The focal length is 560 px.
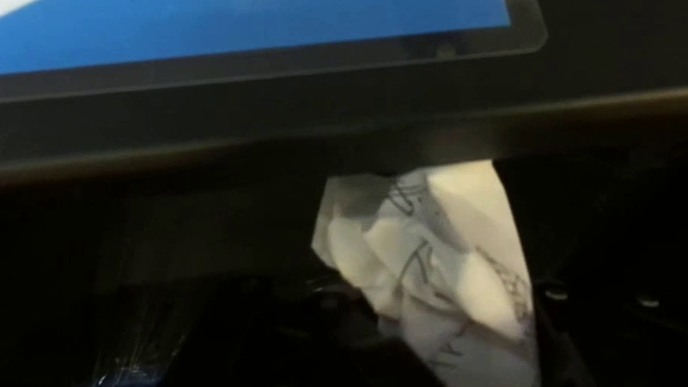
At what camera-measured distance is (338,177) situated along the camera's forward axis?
0.134 metres

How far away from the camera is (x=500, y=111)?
11.3 centimetres

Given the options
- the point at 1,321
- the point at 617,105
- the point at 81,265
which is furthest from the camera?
the point at 81,265

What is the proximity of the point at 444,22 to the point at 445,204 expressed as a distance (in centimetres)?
4.0

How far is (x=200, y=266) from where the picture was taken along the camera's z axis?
0.495m

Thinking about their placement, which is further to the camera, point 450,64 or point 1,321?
point 1,321

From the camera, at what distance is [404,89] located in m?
0.115

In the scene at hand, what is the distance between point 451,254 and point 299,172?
39 millimetres

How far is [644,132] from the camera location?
4.67 inches

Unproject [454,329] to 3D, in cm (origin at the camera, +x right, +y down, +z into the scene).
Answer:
(2.5, 3.1, 12.7)

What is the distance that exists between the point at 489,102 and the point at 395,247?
1.53 inches

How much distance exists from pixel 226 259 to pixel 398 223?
387 mm

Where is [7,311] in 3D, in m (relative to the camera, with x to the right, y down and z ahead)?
(-0.216, 0.076, 0.362)

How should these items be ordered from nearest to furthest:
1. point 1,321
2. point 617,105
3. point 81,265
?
point 617,105, point 1,321, point 81,265

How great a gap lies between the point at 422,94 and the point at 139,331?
0.436 metres

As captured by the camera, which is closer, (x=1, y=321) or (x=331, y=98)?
(x=331, y=98)

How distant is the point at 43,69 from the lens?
0.407 ft

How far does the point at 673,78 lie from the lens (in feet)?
0.368

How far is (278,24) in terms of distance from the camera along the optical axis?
0.409 feet

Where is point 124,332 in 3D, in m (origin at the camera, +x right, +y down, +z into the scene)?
(-0.187, 0.119, 0.479)

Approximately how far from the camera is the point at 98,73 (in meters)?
0.122

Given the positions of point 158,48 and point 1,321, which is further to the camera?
point 1,321

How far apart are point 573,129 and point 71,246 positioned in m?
0.407
